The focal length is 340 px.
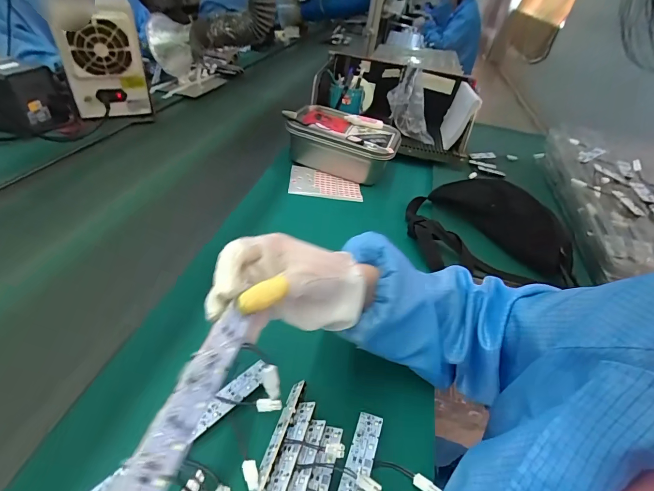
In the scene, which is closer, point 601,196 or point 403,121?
point 601,196

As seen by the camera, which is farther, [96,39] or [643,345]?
[96,39]

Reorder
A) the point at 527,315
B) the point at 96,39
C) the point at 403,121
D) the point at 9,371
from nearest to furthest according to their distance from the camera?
the point at 527,315, the point at 9,371, the point at 96,39, the point at 403,121

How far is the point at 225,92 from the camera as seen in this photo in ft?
3.626

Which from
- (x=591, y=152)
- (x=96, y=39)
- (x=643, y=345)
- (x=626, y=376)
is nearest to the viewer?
(x=626, y=376)

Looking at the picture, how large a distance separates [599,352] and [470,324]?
0.464 ft

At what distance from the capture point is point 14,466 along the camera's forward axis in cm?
39.4

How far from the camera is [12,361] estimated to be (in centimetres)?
42.6

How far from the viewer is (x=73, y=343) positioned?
17.98 inches

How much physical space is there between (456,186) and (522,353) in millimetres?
425

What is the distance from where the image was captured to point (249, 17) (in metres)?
0.944

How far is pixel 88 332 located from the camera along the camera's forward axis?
46.4 centimetres

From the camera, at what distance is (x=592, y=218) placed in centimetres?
62.8

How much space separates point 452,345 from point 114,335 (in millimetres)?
449

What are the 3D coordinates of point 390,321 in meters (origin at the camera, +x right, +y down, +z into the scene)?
(0.058, 0.069, 0.312)

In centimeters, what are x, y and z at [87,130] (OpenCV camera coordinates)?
(-55.1, -26.6, 78.4)

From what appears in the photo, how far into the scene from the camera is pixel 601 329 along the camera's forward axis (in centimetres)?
26.0

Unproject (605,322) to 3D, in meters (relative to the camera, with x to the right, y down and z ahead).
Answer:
(0.213, 0.059, 0.260)

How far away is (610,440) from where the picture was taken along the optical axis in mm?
173

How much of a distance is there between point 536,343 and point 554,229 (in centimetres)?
34.1

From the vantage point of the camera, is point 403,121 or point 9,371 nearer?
point 9,371

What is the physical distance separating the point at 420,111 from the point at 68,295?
91.4 centimetres

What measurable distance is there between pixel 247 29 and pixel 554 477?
46.14 inches
